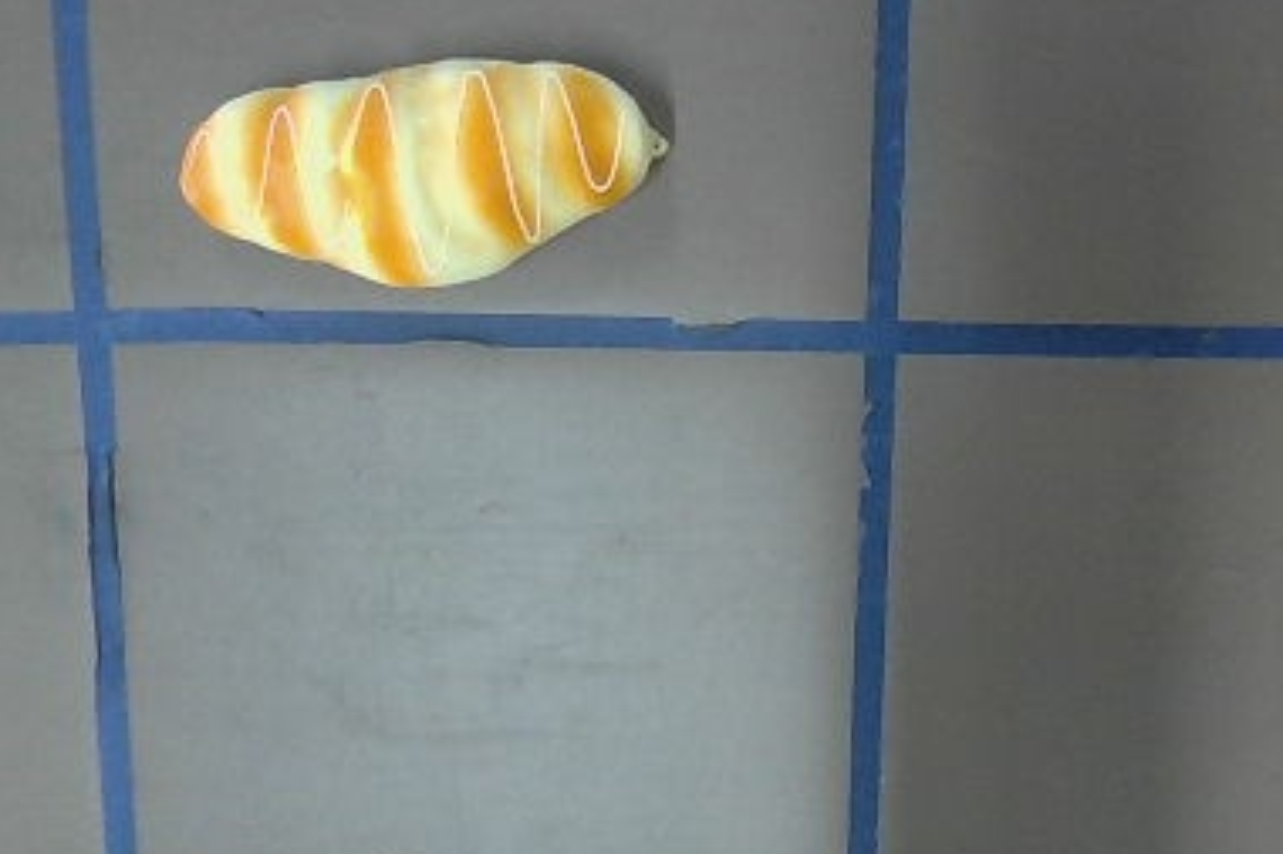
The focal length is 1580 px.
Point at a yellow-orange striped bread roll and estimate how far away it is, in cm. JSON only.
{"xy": [410, 177], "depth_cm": 43.5}
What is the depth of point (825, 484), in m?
0.491
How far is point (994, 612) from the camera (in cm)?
50.0
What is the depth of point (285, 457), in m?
0.488
